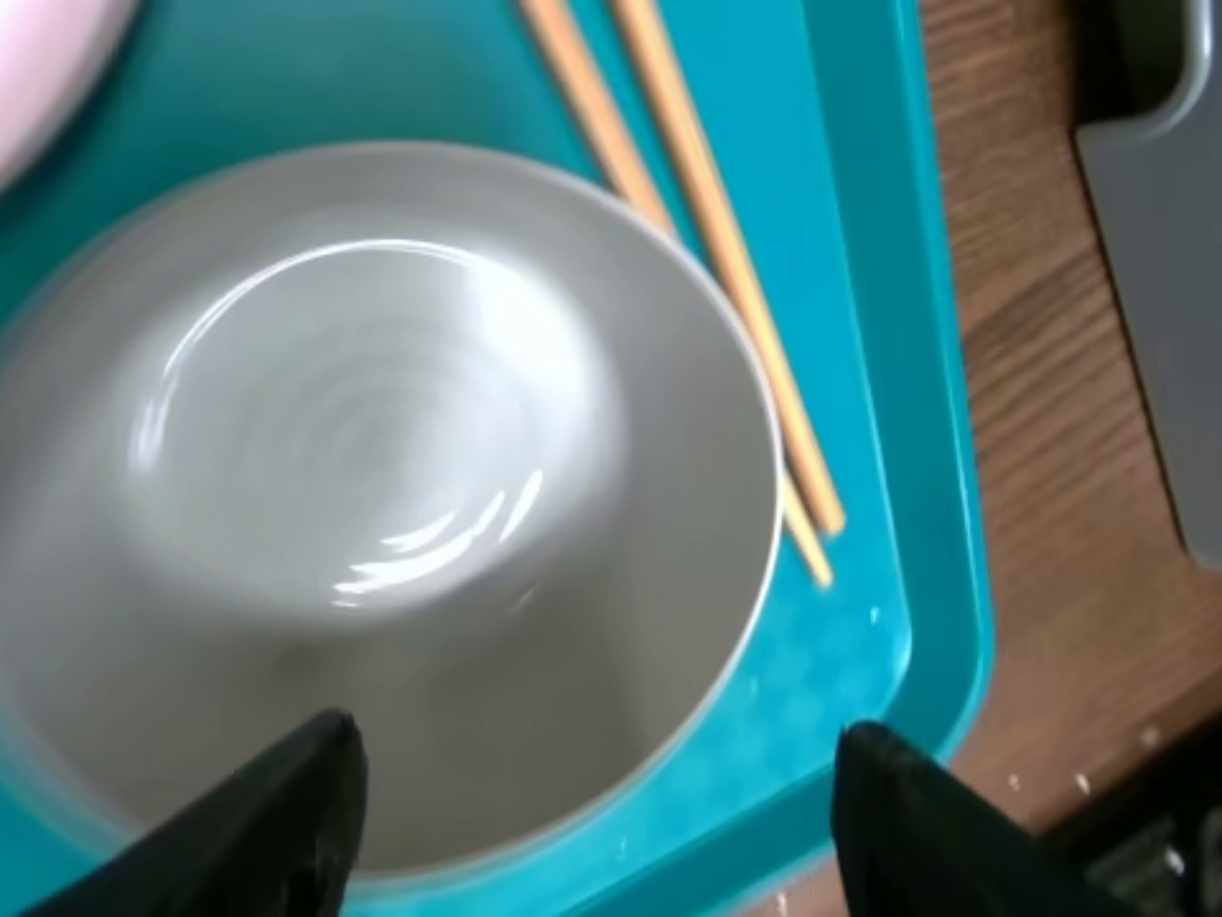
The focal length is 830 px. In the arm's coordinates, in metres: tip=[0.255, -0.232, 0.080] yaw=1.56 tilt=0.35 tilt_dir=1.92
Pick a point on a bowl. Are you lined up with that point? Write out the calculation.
Bowl: at (365, 469)
Spot straight below the gripper: (467, 501)
Error right in the image ≈ -0.019 m
Error up in the image ≈ 0.009 m
Image right, in the arm's axes = (cos(yaw), sin(yaw)) = (cos(1.56), sin(1.56)) = (0.011, 1.000)
Image up, in the arm's axes = (-sin(yaw), cos(yaw)) = (-1.000, 0.011)
Move = error right × image right + error up × image up = -0.019 × (0.011, 1.000) + 0.009 × (-1.000, 0.011) = (-0.009, -0.019) m
Target = tip + move = (0.255, -0.232) + (-0.009, -0.019) = (0.246, -0.251) m
Length of the move = √((-0.009)² + (-0.019)²) = 0.021 m
Lined up (within 0.02 m)? 0.021 ≥ 0.02, so no
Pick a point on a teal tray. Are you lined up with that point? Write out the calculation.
Teal tray: at (253, 77)
Spot straight below the gripper: (467, 501)
Error right in the image ≈ -0.032 m
Error up in the image ≈ 0.078 m
Image right, in the arm's axes = (cos(yaw), sin(yaw)) = (cos(1.56), sin(1.56)) = (0.011, 1.000)
Image up, in the arm's axes = (-sin(yaw), cos(yaw)) = (-1.000, 0.011)
Move = error right × image right + error up × image up = -0.032 × (0.011, 1.000) + 0.078 × (-1.000, 0.011) = (-0.078, -0.031) m
Target = tip + move = (0.255, -0.232) + (-0.078, -0.031) = (0.177, -0.263) m
Length of the move = √((-0.078)² + (-0.031)²) = 0.084 m
Lined up (within 0.02 m)? 0.084 ≥ 0.02, so no
